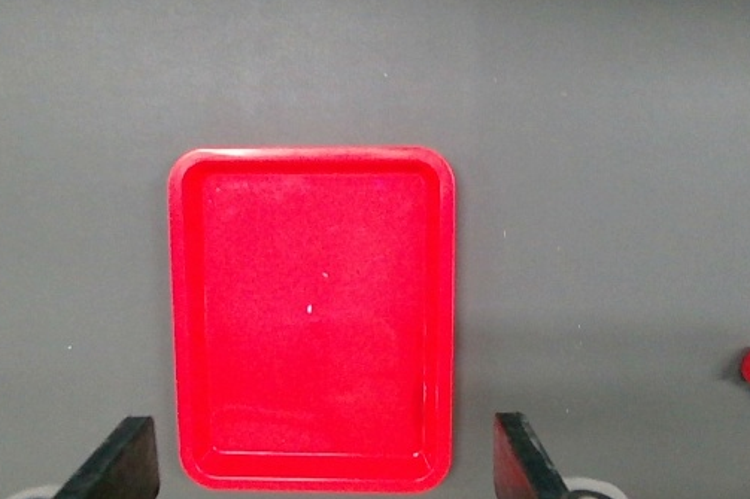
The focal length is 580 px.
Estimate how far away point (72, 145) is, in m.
0.560
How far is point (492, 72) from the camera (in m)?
0.539
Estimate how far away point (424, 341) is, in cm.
56.7
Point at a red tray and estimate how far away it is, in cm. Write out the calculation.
Location: (310, 253)
Endpoints: (311, 148), (311, 489)
Apparent size = 489 − 148 = 341 px
True size ≈ 33.0 cm
Depth = focal length × true size / apparent size = 580 × 33.0 / 341 = 56.1 cm
